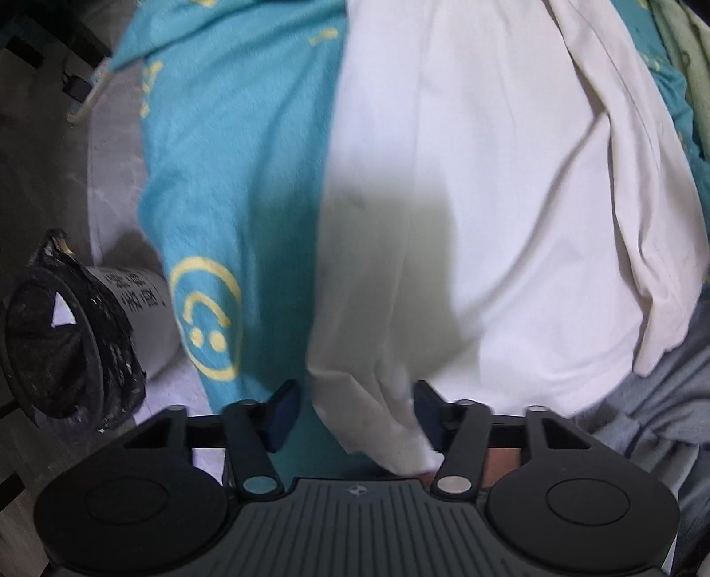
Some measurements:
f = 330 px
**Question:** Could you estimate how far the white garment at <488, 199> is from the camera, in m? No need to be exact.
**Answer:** ~0.18 m

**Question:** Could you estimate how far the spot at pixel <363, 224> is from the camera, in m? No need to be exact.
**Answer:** ~0.18 m

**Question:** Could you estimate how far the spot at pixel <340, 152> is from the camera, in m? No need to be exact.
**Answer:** ~0.17 m

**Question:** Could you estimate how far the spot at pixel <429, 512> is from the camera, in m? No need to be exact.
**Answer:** ~0.05 m

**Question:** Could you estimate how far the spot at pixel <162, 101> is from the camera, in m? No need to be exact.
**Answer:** ~0.17 m

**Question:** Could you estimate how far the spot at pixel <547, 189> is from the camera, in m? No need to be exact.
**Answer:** ~0.19 m

